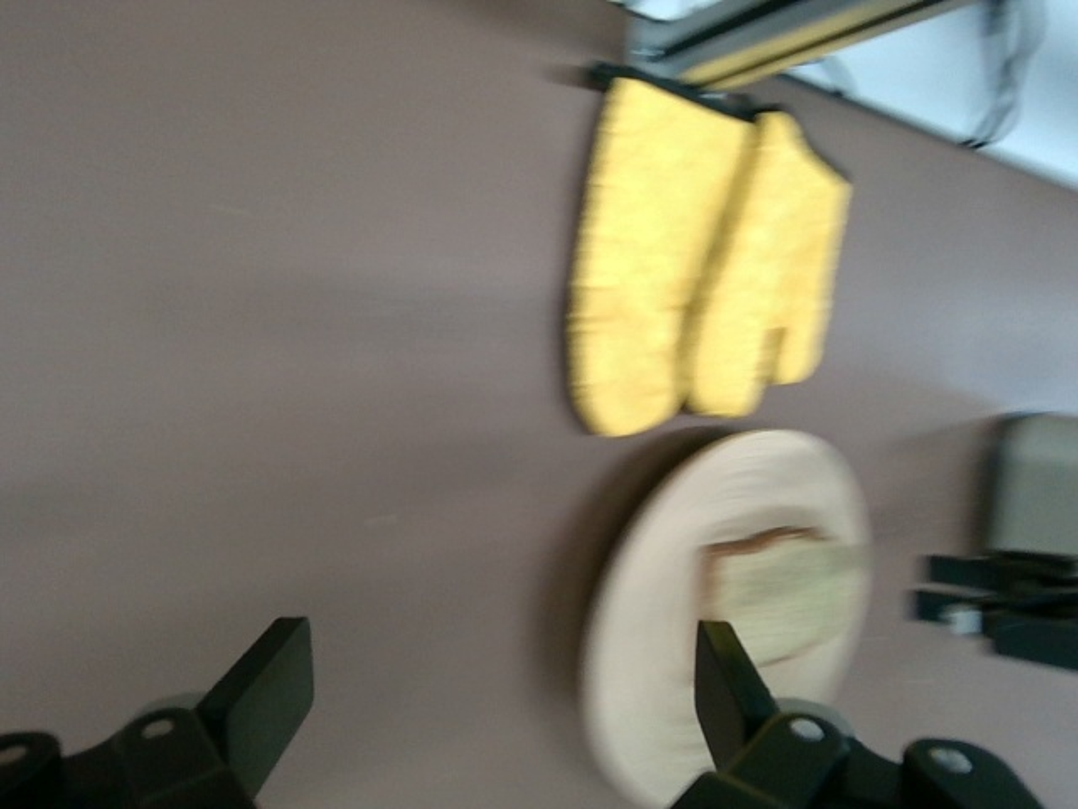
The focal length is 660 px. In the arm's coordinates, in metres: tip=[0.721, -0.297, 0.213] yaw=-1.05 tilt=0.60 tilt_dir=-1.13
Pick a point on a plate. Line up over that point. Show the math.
Plate: pixel (657, 641)
Going straight down, the gripper lands at: (291, 490)
Error right in the picture ≈ 0.260 m
Error up in the picture ≈ -0.160 m
Picture right, in the arm's axes = (cos(yaw), sin(yaw)) = (cos(-1.05), sin(-1.05)) = (0.498, -0.867)
Picture up, in the arm's axes = (-sin(yaw), cos(yaw)) = (0.867, 0.498)
Move = error right × picture right + error up × picture up = 0.260 × (0.498, -0.867) + (-0.160) × (0.867, 0.498) = (-0.009, -0.305) m
Target = tip + move = (0.721, -0.297) + (-0.009, -0.305) = (0.712, -0.602) m
Length of the move = √((-0.009)² + (-0.305)²) = 0.305 m
Already lined up (within 0.02 m)? 0.305 ≥ 0.02, so no
